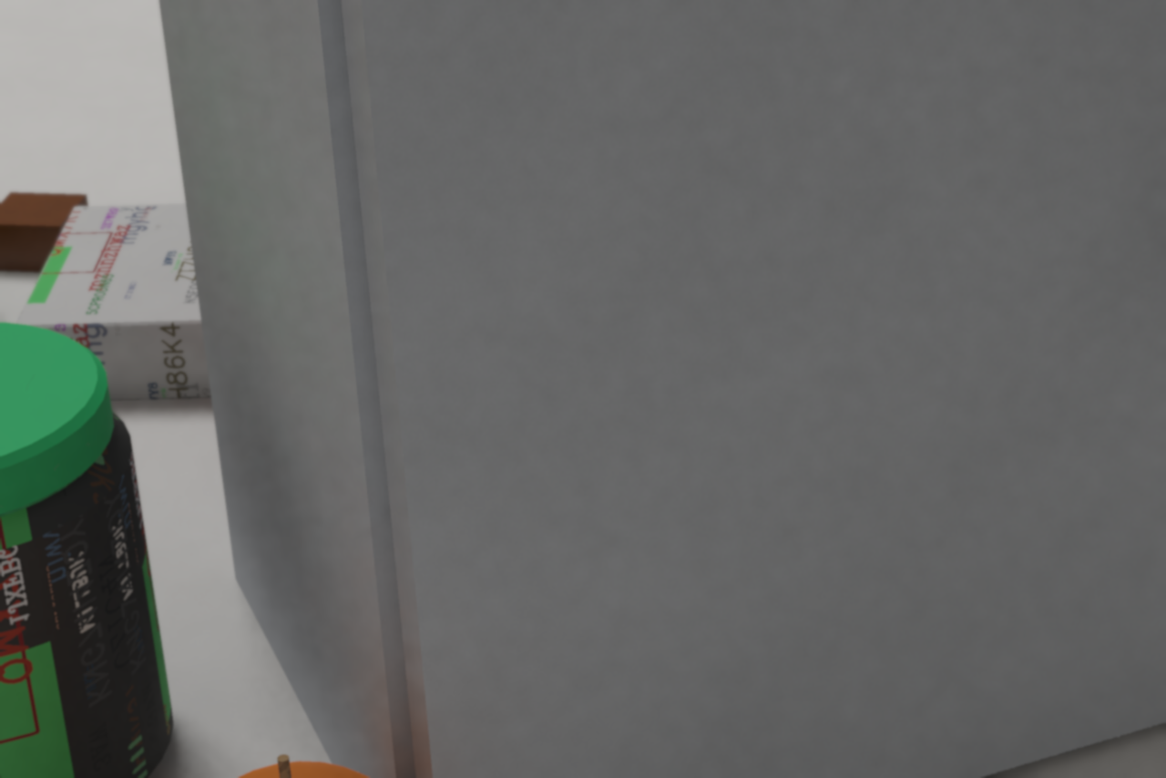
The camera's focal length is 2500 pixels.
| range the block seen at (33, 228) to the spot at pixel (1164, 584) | 44.8 cm |
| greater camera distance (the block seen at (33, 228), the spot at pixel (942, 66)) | the block seen at (33, 228) |
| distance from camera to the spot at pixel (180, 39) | 60.8 cm |
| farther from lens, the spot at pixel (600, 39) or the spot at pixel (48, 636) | the spot at pixel (48, 636) |
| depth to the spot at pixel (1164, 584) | 60.1 cm |
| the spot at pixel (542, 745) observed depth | 55.1 cm |
